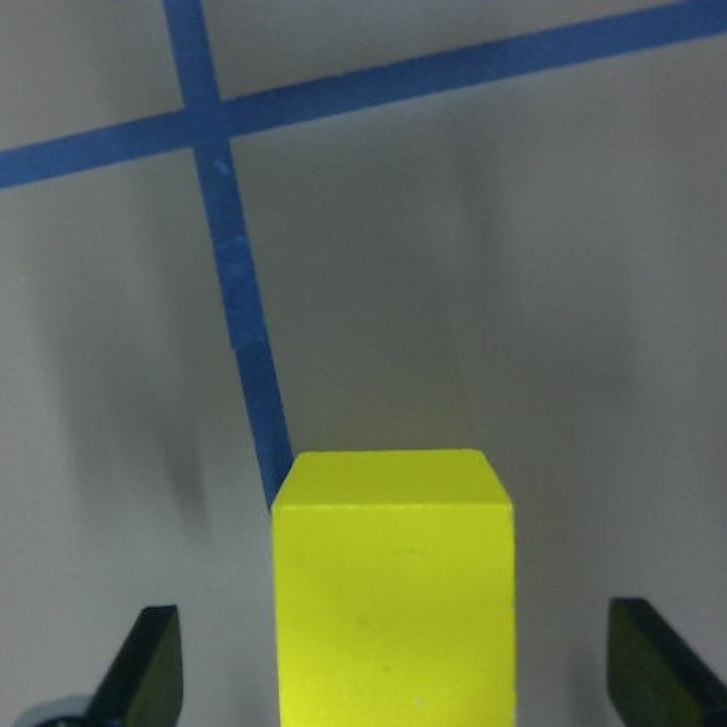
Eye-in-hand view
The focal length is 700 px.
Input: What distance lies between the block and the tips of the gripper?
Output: 33 mm
